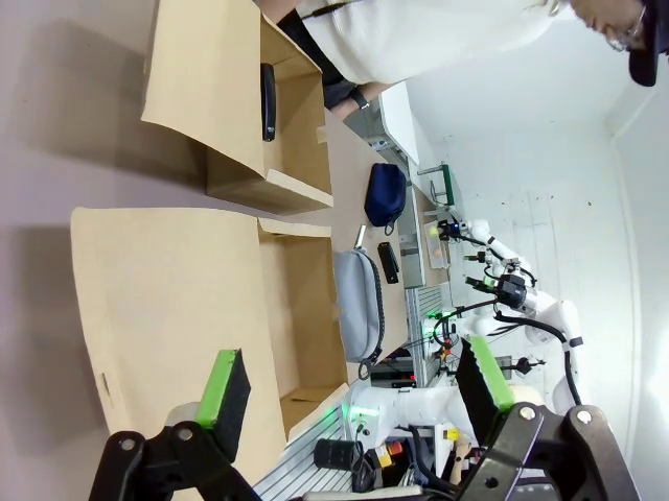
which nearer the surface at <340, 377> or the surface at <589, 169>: the surface at <340, 377>
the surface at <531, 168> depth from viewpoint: 323 centimetres
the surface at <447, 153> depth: 355 centimetres
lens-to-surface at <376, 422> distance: 99 centimetres
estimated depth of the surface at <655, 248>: 250 centimetres
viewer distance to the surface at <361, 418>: 100 centimetres
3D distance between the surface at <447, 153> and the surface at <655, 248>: 224 centimetres
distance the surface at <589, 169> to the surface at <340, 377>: 361 centimetres
